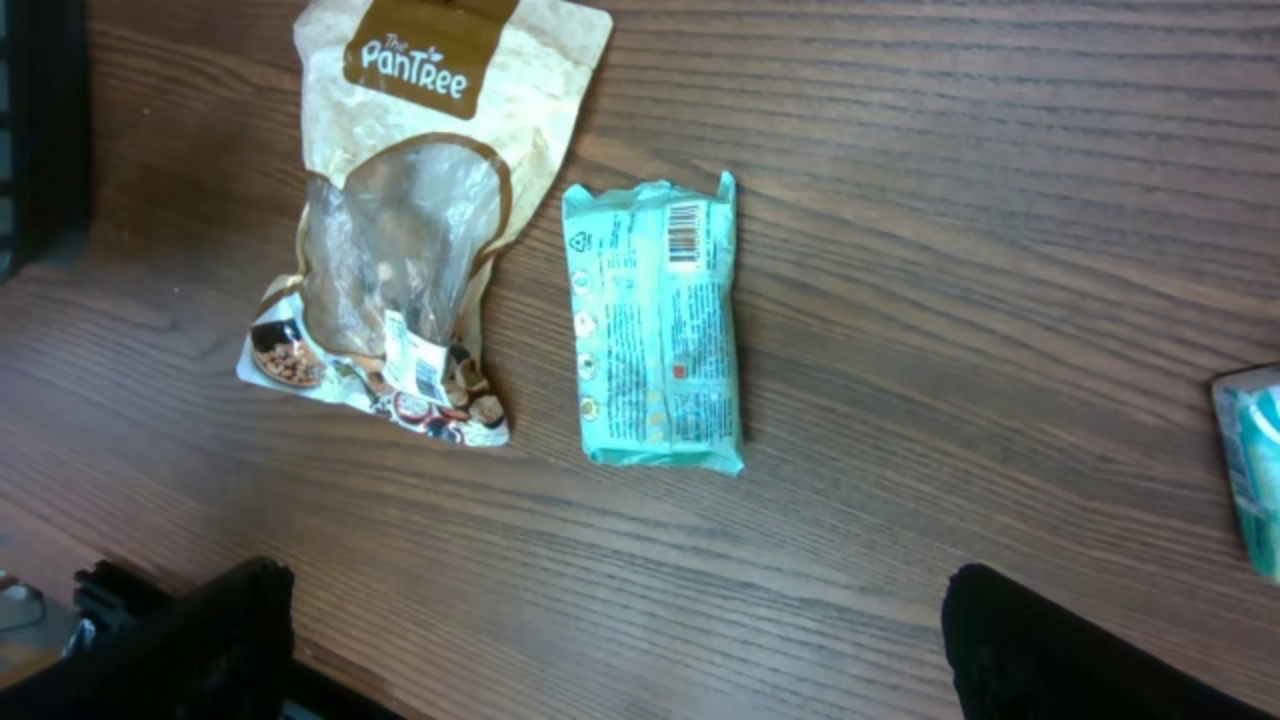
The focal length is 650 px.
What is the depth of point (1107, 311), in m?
0.246
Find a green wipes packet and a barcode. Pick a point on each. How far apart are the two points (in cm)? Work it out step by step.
Green wipes packet: at (651, 243), depth ≈ 27.3 cm
Barcode: at (687, 213), depth ≈ 26.8 cm
Gap across the image ≈ 1.9 cm
Depth gap = 27.3 - 26.8 = 0.5 cm
Distance = √(gap across the image² + depth gap²) = √(1.9² + 0.5²) = 2.0 cm
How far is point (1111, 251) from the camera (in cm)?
24.2
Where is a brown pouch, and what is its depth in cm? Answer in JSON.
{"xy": [447, 81], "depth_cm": 28.6}
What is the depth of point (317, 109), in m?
0.304
